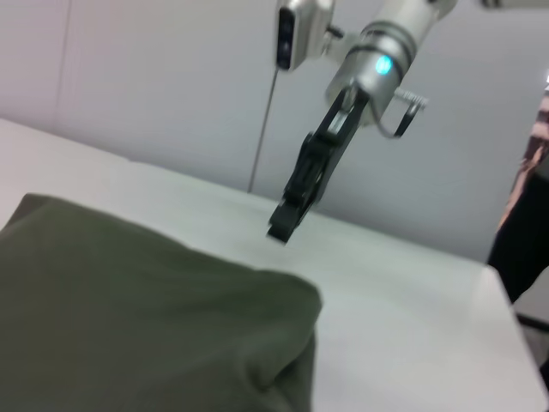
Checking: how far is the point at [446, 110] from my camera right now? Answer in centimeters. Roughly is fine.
75 centimeters

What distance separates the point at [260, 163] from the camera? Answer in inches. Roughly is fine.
33 inches

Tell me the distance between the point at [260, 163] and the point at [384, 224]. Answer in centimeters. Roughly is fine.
22 centimeters

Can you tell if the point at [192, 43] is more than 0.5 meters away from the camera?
yes

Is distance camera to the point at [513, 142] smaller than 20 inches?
no

